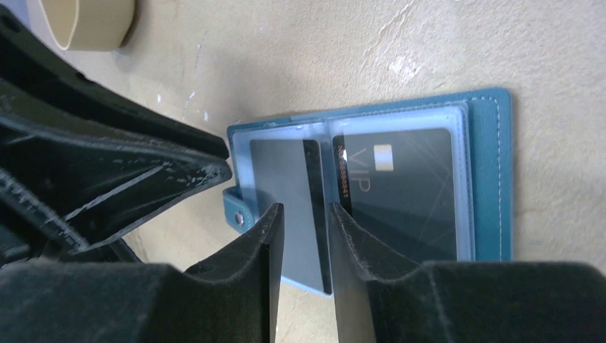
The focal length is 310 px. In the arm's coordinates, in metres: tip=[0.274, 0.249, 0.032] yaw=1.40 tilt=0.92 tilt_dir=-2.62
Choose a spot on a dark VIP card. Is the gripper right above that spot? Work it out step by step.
Dark VIP card: at (394, 164)
Going straight down, the gripper lands at: (320, 202)
Gap right in the picture: about 0.039 m
Gap up in the picture: about 0.024 m
Picture right, in the arm's axes = (cos(yaw), sin(yaw)) = (cos(1.40), sin(1.40)) = (0.170, 0.985)
Picture up, in the arm's axes = (-sin(yaw), cos(yaw)) = (-0.985, 0.170)
Move = gap right * picture right + gap up * picture up = 0.039 * (0.170, 0.985) + 0.024 * (-0.985, 0.170) = (-0.017, 0.042) m
New position = tip + move = (0.274, 0.249) + (-0.017, 0.042) = (0.257, 0.291) m
Length of the move = sqrt((-0.017)^2 + 0.042^2) = 0.045 m
Lined up (within 0.02 m)? 0.045 >= 0.02, so no
